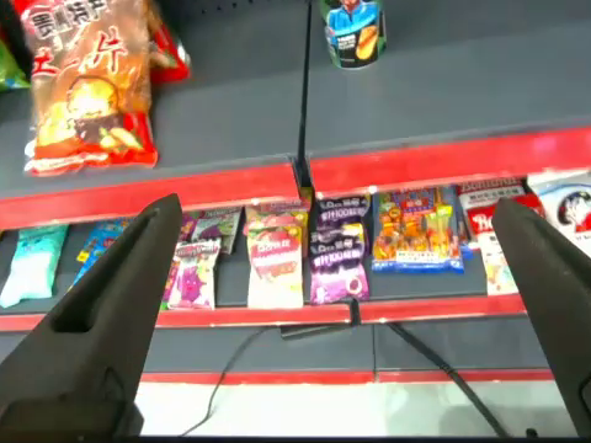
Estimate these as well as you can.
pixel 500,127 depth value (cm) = 36.1
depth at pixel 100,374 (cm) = 7.9
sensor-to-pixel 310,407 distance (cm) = 109.6
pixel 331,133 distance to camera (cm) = 40.8
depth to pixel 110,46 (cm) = 45.5
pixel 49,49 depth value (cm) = 48.3
